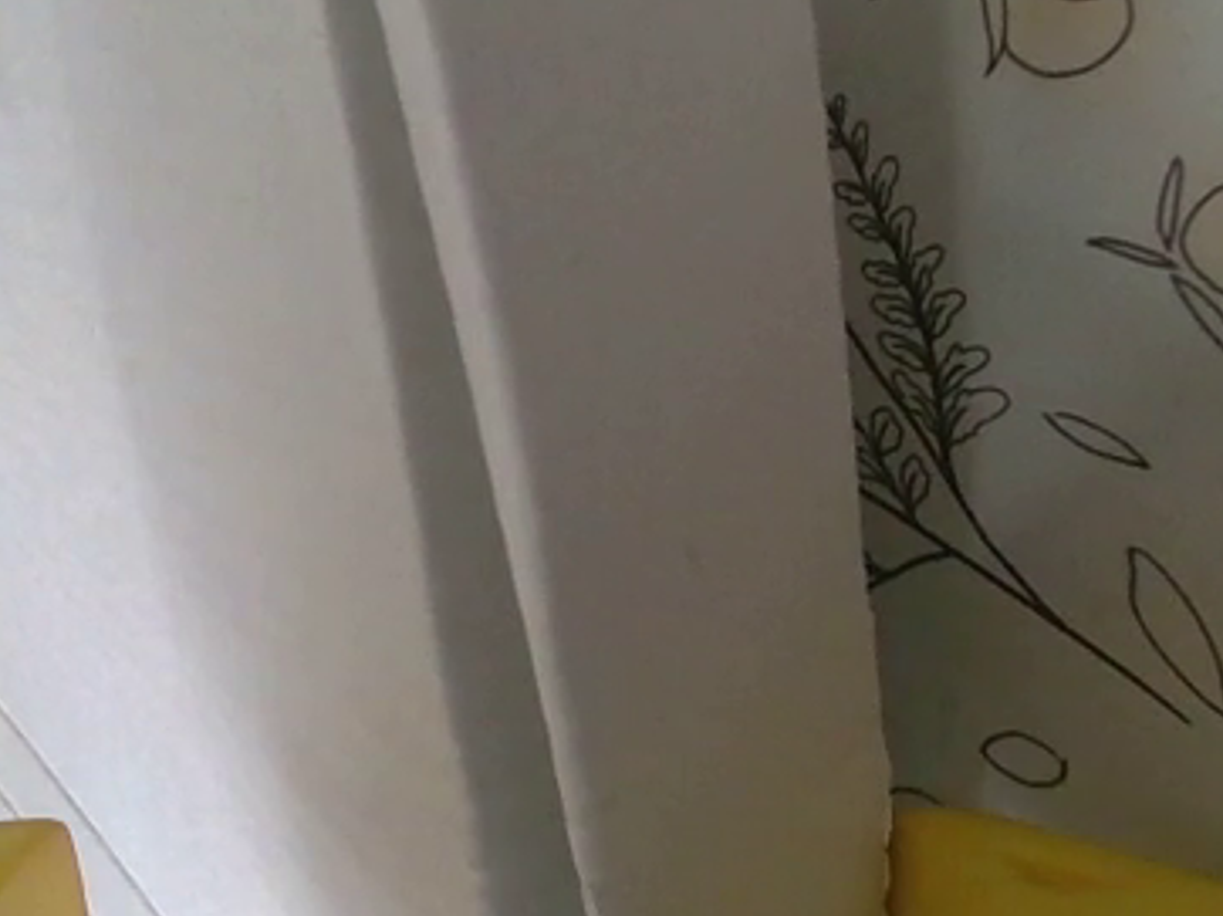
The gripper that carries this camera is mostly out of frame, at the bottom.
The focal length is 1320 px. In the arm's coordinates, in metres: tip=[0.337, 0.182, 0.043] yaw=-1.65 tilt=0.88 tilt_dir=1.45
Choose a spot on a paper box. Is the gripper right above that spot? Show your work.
Paper box: at (332, 272)
Where the gripper would land: (773, 687)
Gap right in the picture ≈ 0.001 m
Gap up in the picture ≈ 0.047 m
Picture right, in the arm's axes = (cos(yaw), sin(yaw)) = (cos(-1.65), sin(-1.65)) = (-0.079, -0.997)
Picture up, in the arm's axes = (-sin(yaw), cos(yaw)) = (0.997, -0.079)
Move = gap right × picture right + gap up × picture up = 0.001 × (-0.079, -0.997) + 0.047 × (0.997, -0.079) = (0.047, -0.005) m
Goal = tip + move = (0.337, 0.182) + (0.047, -0.005) = (0.384, 0.177) m
Length of the move = √(0.047² + (-0.005)²) = 0.047 m
Lined up (within 0.02 m)? 0.047 ≥ 0.02, so no
